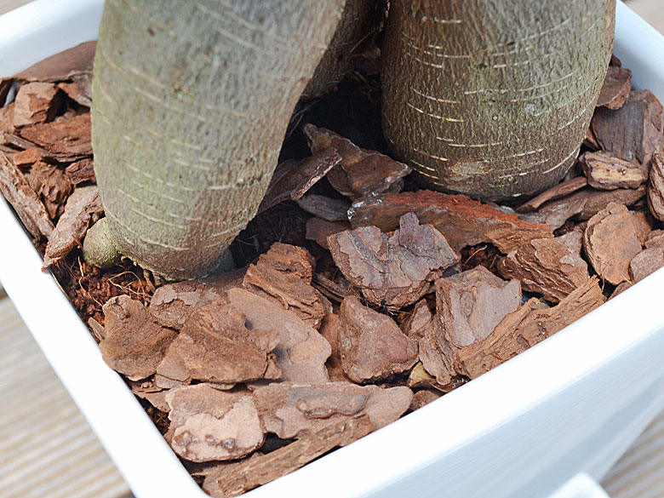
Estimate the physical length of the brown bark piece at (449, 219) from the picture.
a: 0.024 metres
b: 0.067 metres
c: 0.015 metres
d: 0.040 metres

b

